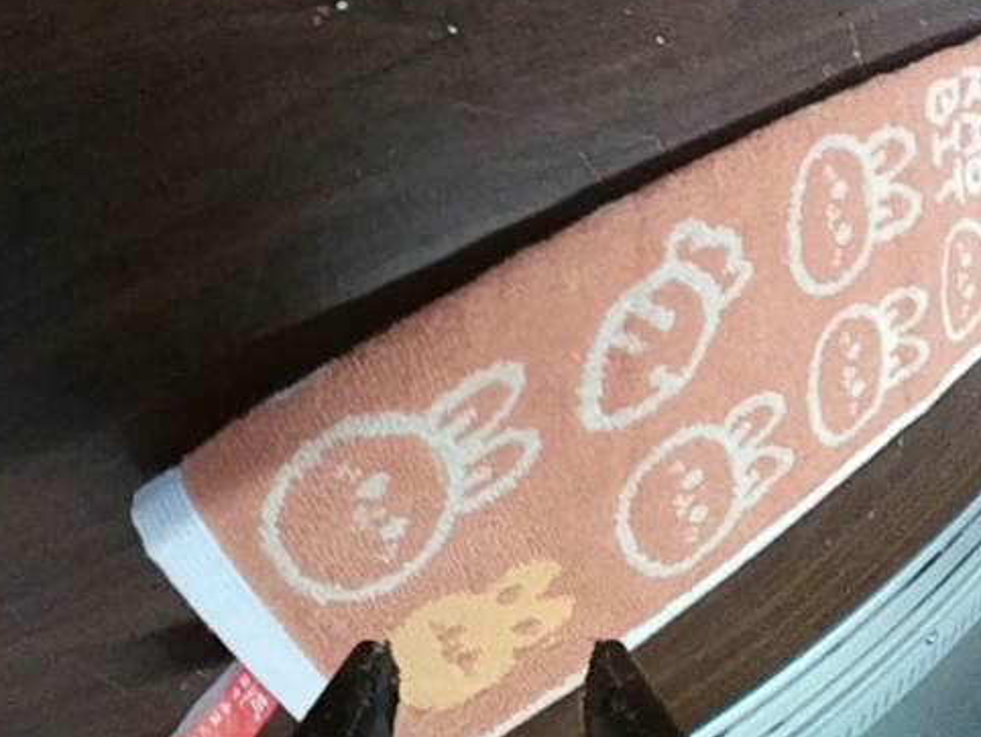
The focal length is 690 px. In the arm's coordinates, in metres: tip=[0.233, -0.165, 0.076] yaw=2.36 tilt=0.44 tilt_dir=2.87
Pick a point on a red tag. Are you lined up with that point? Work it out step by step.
Red tag: at (222, 725)
Where the gripper would land: (383, 503)
Gap right in the image: about -0.048 m
Gap up in the image: about -0.068 m
Image right, in the arm's axes = (cos(yaw), sin(yaw)) = (cos(2.36), sin(2.36)) = (-0.710, 0.704)
Image up, in the arm's axes = (-sin(yaw), cos(yaw)) = (-0.704, -0.710)
Move = gap right * image right + gap up * image up = -0.048 * (-0.710, 0.704) + (-0.068) * (-0.704, -0.710) = (0.082, 0.014) m
Goal = tip + move = (0.233, -0.165) + (0.082, 0.014) = (0.315, -0.151) m
Distance to move = sqrt(0.082^2 + 0.014^2) = 0.083 m
Lined up (within 0.02 m)? 0.083 >= 0.02, so no
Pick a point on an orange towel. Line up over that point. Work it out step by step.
Orange towel: at (515, 481)
Where the gripper would land: (383, 503)
Gap right in the image: about 0.035 m
Gap up in the image: about -0.002 m
Image right, in the arm's axes = (cos(yaw), sin(yaw)) = (cos(2.36), sin(2.36)) = (-0.710, 0.704)
Image up, in the arm's axes = (-sin(yaw), cos(yaw)) = (-0.704, -0.710)
Move = gap right * image right + gap up * image up = 0.035 * (-0.710, 0.704) + (-0.002) * (-0.704, -0.710) = (-0.023, 0.026) m
Goal = tip + move = (0.233, -0.165) + (-0.023, 0.026) = (0.210, -0.139) m
Distance to move = sqrt((-0.023)^2 + 0.026^2) = 0.035 m
Already lined up (within 0.02 m)? 0.035 >= 0.02, so no
